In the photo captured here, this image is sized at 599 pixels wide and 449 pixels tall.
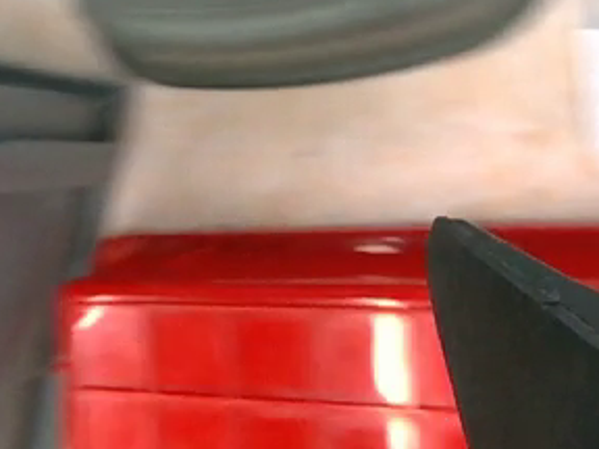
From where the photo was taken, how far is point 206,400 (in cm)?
36.4

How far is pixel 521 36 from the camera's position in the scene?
1.296 ft

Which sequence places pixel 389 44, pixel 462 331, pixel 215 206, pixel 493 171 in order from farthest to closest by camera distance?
pixel 215 206
pixel 493 171
pixel 389 44
pixel 462 331

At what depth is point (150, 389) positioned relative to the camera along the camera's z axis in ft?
1.214

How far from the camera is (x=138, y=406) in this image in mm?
372

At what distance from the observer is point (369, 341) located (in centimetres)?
34.4

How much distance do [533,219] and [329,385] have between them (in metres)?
0.131

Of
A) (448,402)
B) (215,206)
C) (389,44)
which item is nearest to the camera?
(448,402)

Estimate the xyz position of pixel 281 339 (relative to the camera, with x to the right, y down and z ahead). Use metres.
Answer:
(-0.008, 0.048, 0.353)

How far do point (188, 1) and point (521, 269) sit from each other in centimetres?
28.5

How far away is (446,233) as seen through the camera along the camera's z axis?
0.481 ft

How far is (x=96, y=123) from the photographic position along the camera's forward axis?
1.407 feet

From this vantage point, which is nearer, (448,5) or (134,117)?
(448,5)

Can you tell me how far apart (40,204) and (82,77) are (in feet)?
0.303

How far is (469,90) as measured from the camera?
403mm

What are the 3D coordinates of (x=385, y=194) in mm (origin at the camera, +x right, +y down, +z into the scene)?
(42, -16, 417)

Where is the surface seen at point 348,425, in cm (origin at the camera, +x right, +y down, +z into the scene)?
(1.9, 8.1, 34.9)

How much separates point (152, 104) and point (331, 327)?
0.563ft

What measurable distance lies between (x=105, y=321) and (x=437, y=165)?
0.177m

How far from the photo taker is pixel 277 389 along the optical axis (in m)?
0.356

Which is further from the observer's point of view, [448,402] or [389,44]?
[389,44]

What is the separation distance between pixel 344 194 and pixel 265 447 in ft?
0.433

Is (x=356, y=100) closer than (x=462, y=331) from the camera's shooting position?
No
